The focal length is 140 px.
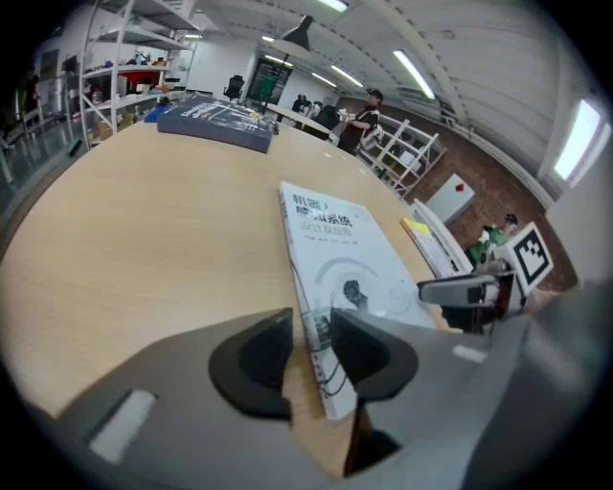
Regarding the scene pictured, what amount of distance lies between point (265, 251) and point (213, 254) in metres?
0.049

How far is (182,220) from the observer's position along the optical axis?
11.4 cm

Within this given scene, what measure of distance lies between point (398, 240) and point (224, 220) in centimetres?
34.9

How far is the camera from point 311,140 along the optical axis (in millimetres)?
587

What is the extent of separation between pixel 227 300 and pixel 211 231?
0.227 ft

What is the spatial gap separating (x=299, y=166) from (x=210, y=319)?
1.077ft

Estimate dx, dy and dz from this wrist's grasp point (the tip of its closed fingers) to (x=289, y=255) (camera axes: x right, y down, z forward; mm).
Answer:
(-26, -38, 39)

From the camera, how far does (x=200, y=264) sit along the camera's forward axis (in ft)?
0.333

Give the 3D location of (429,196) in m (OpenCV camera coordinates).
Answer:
(2.789, -1.008, 2.654)

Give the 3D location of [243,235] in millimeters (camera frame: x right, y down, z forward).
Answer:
(-64, -5, 138)

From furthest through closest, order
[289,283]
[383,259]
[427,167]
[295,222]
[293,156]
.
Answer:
1. [427,167]
2. [293,156]
3. [383,259]
4. [295,222]
5. [289,283]

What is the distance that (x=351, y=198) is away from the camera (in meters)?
0.329

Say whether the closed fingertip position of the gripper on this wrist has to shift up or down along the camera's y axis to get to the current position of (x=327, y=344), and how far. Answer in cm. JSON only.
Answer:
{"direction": "down", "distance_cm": 2.7}

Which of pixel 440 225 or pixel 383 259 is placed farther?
pixel 440 225

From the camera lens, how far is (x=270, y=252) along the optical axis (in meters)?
0.140

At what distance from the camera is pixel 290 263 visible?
0.143 metres

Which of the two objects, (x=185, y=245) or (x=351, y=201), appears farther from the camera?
(x=351, y=201)

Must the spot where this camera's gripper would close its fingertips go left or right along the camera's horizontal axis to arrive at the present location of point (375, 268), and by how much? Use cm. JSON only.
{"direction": "right", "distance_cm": 8.2}

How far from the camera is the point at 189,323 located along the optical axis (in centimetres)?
7.4

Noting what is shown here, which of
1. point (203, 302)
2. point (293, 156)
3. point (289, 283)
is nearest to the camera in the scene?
point (203, 302)

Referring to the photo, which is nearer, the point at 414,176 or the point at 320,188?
the point at 320,188

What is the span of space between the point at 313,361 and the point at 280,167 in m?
0.303

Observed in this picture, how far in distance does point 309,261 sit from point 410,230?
1.225ft

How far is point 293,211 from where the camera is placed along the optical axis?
0.179 m

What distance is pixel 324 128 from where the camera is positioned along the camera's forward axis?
1.647 metres

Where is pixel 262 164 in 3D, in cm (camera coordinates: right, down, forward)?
(-8.4, -14.4, 24.7)

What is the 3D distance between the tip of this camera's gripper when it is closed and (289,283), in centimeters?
3.3
